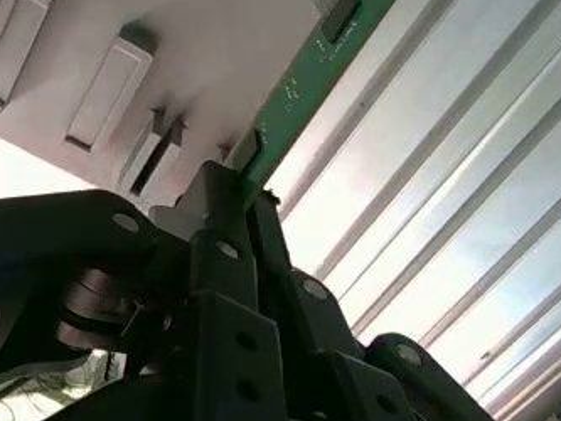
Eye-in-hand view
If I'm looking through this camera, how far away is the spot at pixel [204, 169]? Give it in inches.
6.4 inches.
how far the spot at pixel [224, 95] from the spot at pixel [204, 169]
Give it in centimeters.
14.7 centimeters.
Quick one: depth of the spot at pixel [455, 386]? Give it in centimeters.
12.6 centimeters.
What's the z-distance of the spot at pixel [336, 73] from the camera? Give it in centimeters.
15.8 centimeters.
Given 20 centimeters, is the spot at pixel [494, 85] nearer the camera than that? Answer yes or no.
No.
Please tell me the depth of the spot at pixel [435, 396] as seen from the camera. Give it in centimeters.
11.9 centimeters.
